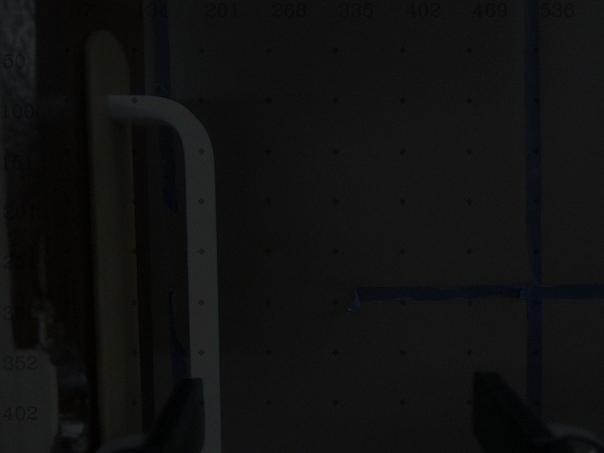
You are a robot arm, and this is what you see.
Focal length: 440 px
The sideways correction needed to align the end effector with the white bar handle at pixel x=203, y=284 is 2 inches left.
